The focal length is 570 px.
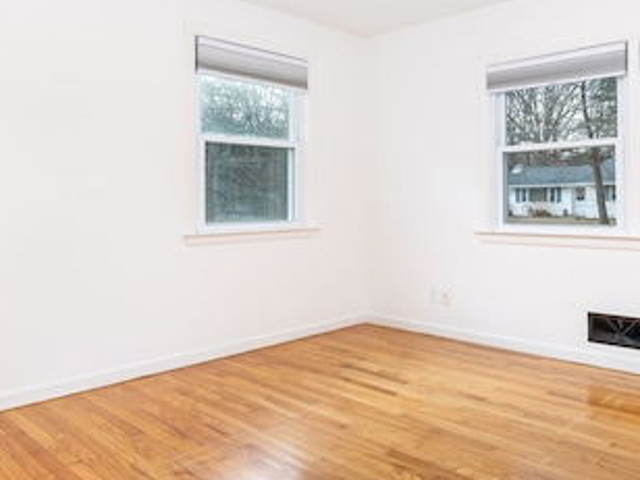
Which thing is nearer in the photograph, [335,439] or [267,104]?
[335,439]

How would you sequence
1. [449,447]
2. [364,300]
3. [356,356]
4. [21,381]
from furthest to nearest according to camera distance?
[364,300]
[356,356]
[21,381]
[449,447]

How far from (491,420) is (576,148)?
2059mm

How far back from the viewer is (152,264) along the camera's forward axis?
3851 millimetres

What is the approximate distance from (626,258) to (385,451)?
6.93 ft

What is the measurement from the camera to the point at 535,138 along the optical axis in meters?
4.09

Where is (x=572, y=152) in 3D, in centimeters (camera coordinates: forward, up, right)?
(389, 63, 183)

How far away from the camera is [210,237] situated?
411 cm

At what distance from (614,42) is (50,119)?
355cm

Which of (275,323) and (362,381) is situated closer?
(362,381)

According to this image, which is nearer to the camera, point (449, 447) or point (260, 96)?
point (449, 447)

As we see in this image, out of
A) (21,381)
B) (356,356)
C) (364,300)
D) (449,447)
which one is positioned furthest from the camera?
(364,300)

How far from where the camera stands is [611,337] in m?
3.61

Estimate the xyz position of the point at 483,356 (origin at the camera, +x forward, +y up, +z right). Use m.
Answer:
(4.05, -0.83, 1.19)

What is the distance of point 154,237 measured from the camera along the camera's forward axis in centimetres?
385

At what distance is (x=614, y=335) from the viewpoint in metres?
3.61

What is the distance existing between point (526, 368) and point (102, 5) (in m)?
3.57

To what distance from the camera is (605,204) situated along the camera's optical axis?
147 inches

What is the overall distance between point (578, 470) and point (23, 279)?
3.00 meters

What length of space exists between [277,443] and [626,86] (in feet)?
9.97

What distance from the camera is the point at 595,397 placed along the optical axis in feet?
10.4

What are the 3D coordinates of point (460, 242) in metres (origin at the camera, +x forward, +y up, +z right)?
(4.48, -0.01, 1.15)

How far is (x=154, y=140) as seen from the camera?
3.81m
